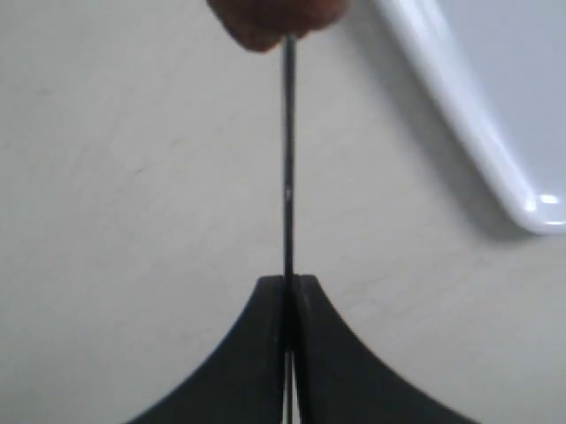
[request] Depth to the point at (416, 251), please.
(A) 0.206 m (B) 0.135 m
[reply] (A) 0.206 m
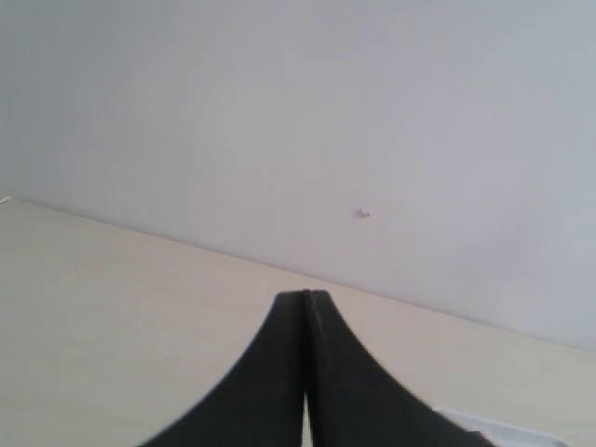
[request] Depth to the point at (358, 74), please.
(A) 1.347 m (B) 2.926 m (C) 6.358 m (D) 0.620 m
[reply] (D) 0.620 m
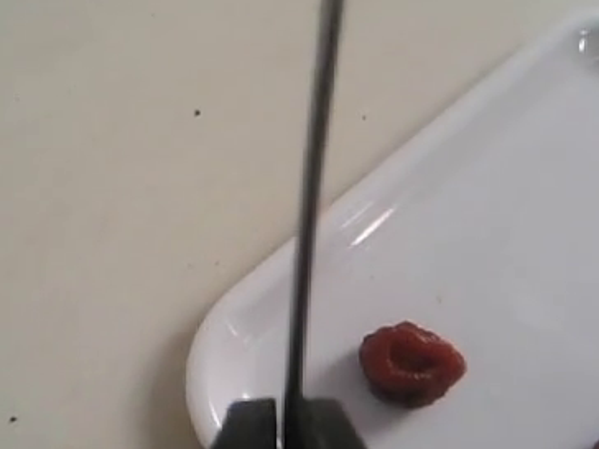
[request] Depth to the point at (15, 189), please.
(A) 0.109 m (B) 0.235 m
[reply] (B) 0.235 m
